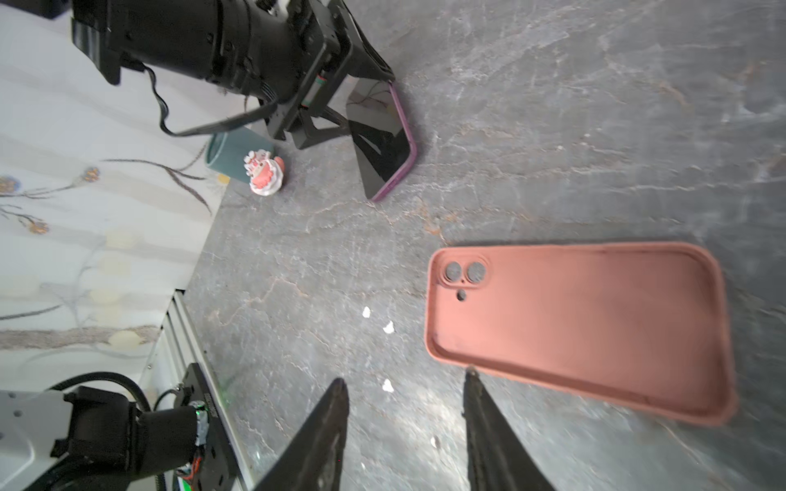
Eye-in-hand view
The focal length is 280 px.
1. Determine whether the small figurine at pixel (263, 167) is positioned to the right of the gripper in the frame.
No.
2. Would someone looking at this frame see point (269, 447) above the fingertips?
No.
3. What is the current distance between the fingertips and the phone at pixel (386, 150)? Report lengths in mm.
221
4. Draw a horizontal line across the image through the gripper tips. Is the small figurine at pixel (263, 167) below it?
No.
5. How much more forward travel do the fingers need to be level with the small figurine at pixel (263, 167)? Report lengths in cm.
32.2
